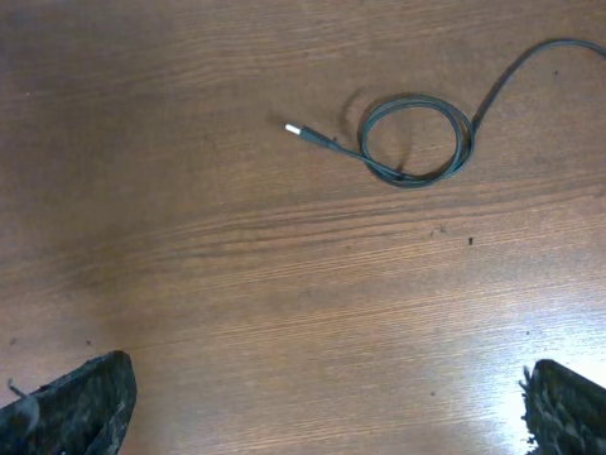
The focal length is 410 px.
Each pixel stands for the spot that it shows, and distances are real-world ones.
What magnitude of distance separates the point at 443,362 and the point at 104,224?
0.332 m

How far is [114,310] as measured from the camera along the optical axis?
385 millimetres

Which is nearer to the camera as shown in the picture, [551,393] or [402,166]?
[551,393]

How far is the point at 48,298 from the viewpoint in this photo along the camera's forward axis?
0.392 metres

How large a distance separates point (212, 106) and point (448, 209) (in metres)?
0.237

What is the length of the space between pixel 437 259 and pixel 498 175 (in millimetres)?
95

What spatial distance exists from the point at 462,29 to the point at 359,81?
10.9 centimetres

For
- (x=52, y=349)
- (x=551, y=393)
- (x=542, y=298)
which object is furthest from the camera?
(x=52, y=349)

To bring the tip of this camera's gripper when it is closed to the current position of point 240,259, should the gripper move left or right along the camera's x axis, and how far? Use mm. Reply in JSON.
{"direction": "left", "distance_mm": 63}

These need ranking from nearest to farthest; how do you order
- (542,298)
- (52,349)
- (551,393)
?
(551,393)
(542,298)
(52,349)

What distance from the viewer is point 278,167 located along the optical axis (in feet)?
1.244

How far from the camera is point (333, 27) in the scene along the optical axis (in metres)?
0.383

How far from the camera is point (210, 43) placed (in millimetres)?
393

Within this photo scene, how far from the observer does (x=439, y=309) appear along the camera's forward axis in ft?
1.171

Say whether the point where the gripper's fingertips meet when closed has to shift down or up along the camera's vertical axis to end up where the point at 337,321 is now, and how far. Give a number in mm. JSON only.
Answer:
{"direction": "down", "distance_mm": 49}

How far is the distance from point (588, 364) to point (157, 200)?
41.6 centimetres

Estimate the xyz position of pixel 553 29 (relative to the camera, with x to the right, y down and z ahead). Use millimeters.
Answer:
(235, -185, 363)

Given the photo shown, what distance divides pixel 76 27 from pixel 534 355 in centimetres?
52.4

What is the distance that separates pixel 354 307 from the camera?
0.364 metres

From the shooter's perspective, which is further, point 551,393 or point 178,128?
point 178,128

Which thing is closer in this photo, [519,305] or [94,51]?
[519,305]

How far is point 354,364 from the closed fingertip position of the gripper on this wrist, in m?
0.283

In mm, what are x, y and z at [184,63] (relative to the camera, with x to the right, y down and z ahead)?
(-110, -154, 394)

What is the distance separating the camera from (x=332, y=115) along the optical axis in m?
0.377

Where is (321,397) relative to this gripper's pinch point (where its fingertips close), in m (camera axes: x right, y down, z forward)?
(0.010, 0.116, 0.268)

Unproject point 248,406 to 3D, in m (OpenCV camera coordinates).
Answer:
(-0.048, 0.159, 0.368)

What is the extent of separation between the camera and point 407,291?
1.184ft
